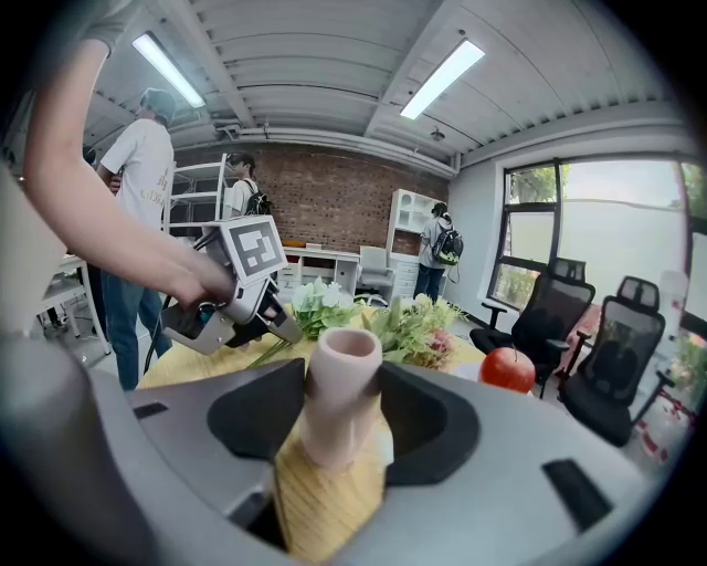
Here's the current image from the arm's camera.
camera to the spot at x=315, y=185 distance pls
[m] 2.49
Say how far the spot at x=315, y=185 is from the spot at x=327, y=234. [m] 0.85
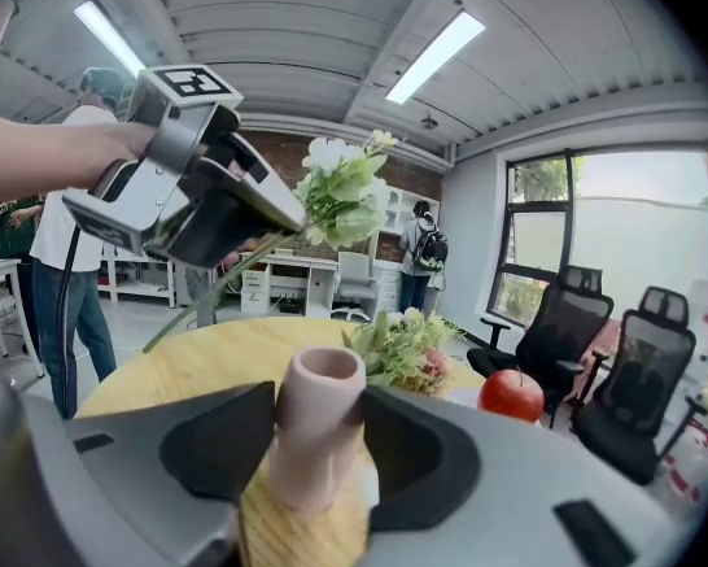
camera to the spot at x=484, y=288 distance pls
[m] 2.54
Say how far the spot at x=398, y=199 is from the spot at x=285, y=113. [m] 2.08
